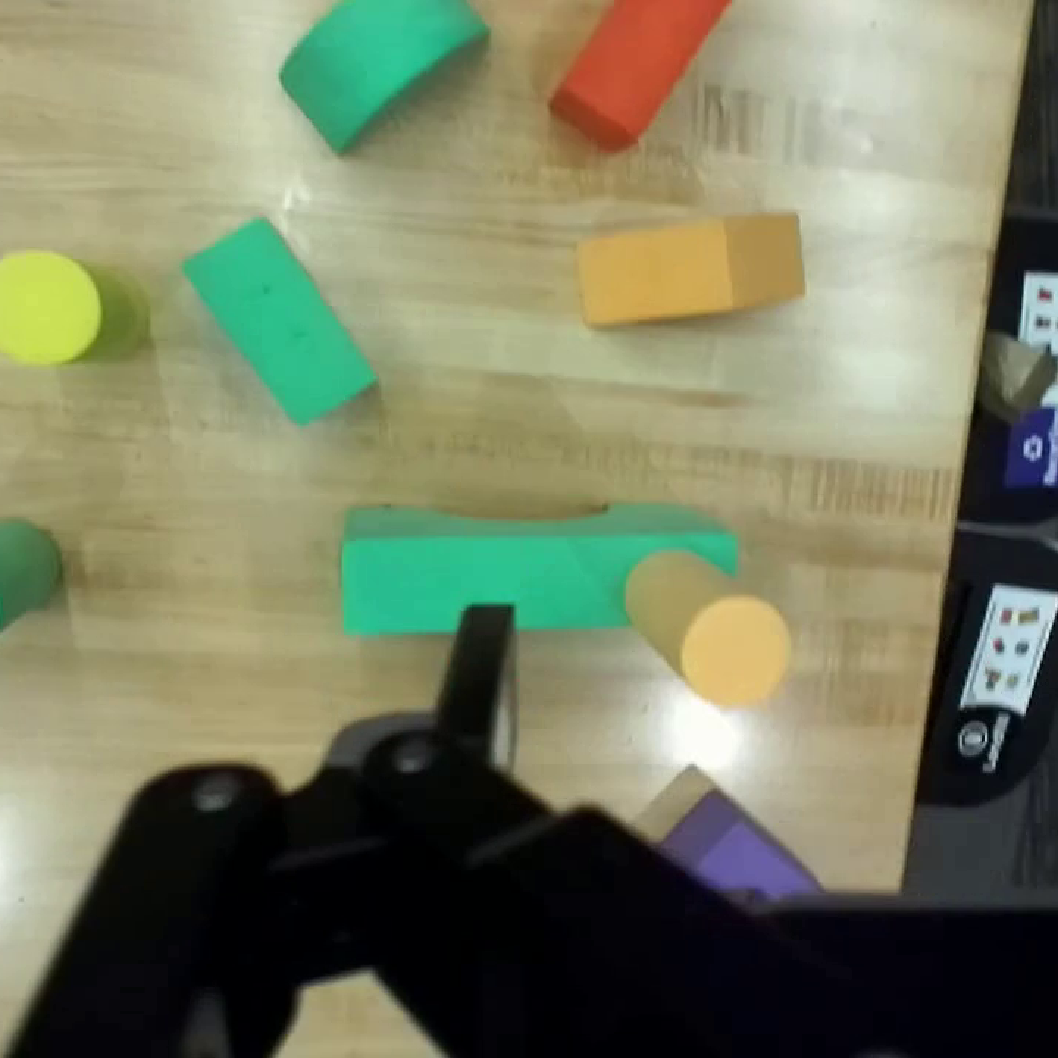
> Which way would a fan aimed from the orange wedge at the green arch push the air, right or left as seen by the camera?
Left.
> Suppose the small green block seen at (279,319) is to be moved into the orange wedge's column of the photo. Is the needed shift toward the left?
No.
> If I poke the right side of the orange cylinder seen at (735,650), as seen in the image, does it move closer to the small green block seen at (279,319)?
Yes.
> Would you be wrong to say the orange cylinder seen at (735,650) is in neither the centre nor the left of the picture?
No.
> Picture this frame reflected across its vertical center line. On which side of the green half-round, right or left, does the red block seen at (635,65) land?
Left.
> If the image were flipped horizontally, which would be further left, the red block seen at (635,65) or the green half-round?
The red block.
